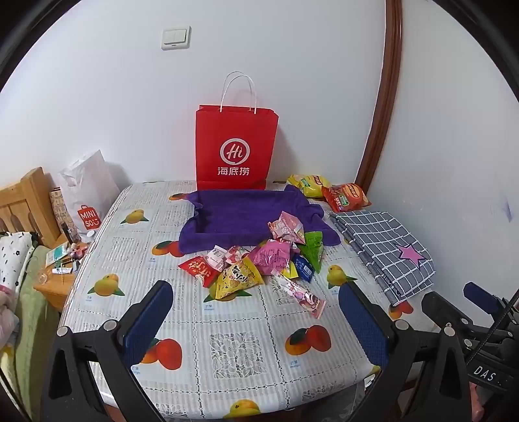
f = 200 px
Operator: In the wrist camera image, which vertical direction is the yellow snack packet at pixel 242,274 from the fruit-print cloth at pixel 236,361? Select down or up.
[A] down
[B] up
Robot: B
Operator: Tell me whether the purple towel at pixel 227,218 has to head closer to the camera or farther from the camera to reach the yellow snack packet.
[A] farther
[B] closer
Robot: B
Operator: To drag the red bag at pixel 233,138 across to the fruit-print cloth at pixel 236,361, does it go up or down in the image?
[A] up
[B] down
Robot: B
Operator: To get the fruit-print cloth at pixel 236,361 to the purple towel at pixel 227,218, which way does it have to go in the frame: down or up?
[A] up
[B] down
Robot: A
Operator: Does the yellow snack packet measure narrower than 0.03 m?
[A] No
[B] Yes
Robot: A
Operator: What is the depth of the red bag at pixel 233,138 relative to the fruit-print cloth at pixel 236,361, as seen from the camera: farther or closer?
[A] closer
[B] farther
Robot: B
